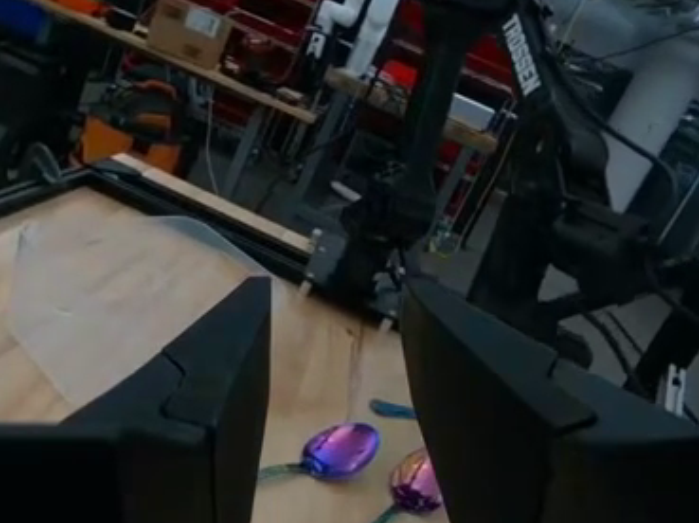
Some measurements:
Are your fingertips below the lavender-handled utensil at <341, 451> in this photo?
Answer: no
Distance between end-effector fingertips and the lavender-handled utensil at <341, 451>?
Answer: 389 mm
